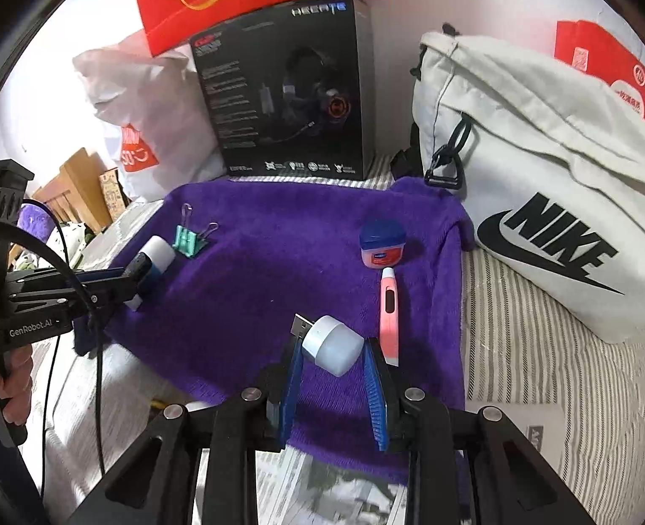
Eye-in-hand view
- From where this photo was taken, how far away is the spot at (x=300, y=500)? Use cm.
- ~11 cm.
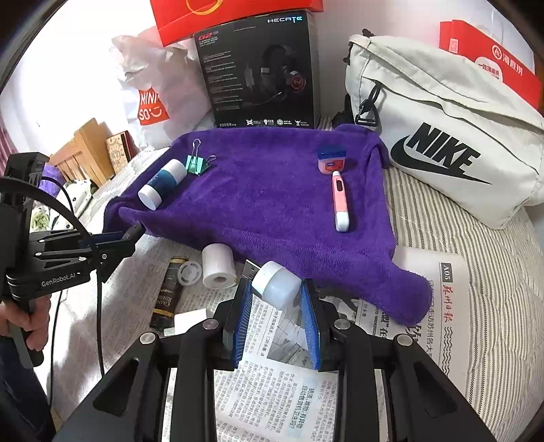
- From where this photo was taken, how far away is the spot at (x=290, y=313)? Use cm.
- ~16 cm.
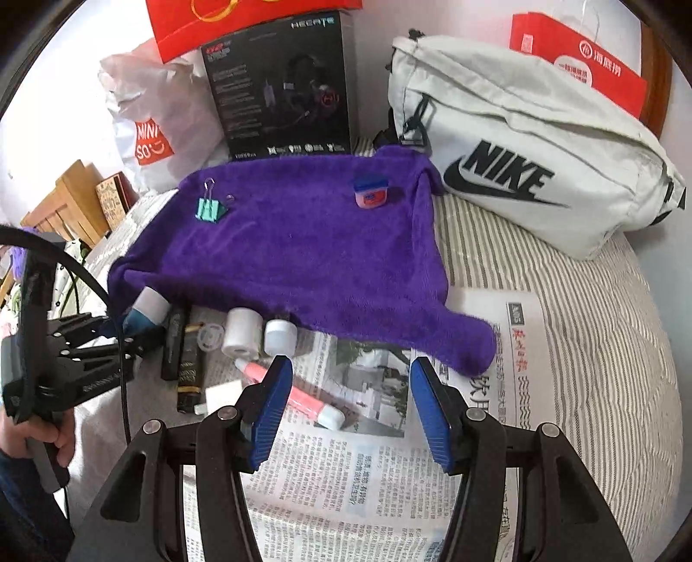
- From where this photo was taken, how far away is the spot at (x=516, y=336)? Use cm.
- ~18 cm.
